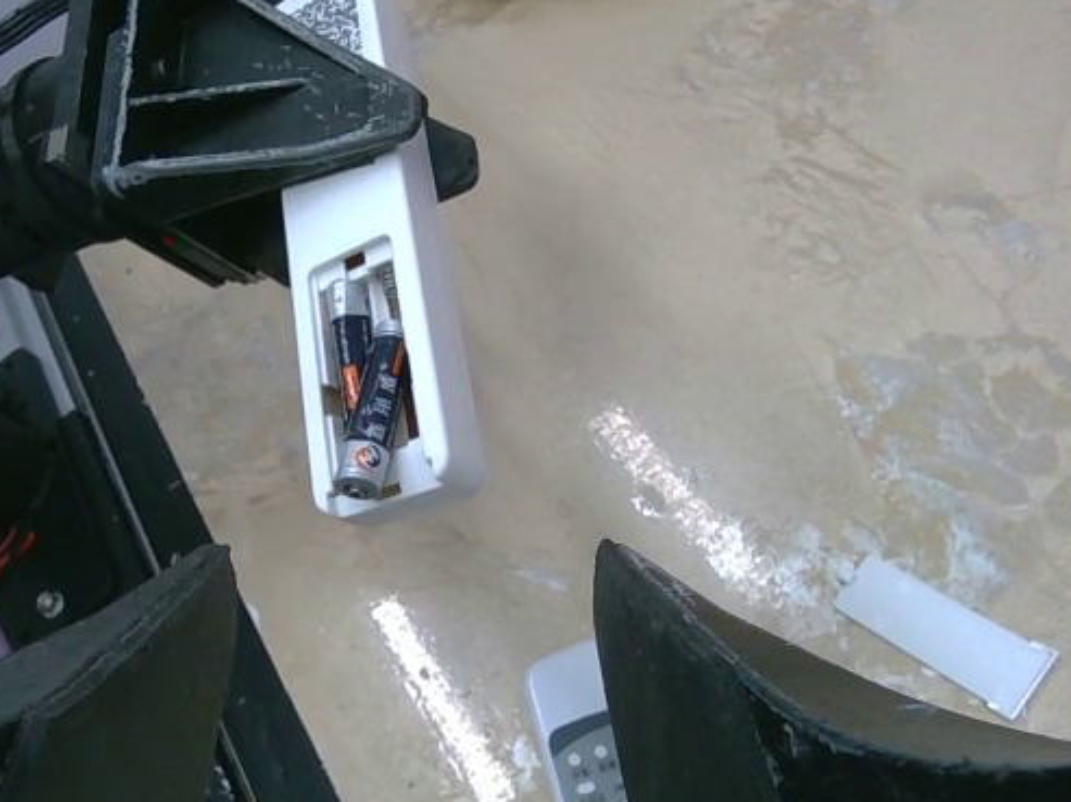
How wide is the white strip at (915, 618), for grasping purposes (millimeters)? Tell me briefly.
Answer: The width across the white strip at (915, 618) works out to 23 millimeters.
